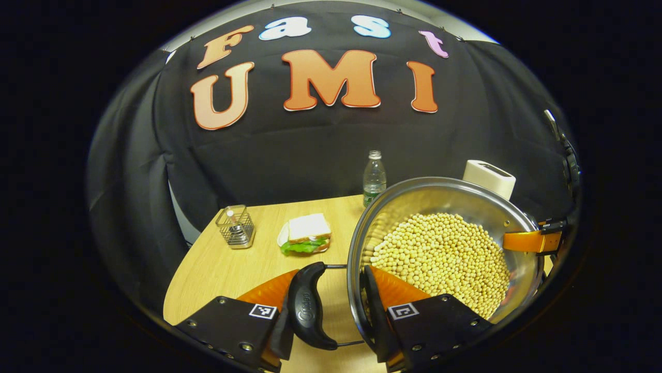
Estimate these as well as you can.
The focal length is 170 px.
Q: What's the z-distance of pixel 334,232 from the camera? Reply in plain English.
A: Seen from the camera, pixel 334,232 lies at a depth of 11.3 inches.
Q: Which is at a greater distance from the camera, pixel 252,257 or pixel 413,228? Reply in plain English.
A: Between pixel 252,257 and pixel 413,228, the greater distance from the camera belongs to pixel 252,257.
Q: In this picture, how far from the camera is pixel 258,273? Reply in plain English.
A: Along the camera's viewing axis, pixel 258,273 is 7.8 inches out.
Q: which one is more distant pixel 395,189 or pixel 257,210
Reply in plain English.
A: Comparing how far pixel 395,189 and pixel 257,210 are from the camera, the farther is pixel 257,210.
Q: Tell me the distance from the viewpoint to pixel 332,217. Reply in plain English.
A: Pixel 332,217 sits 13.1 inches from the camera.
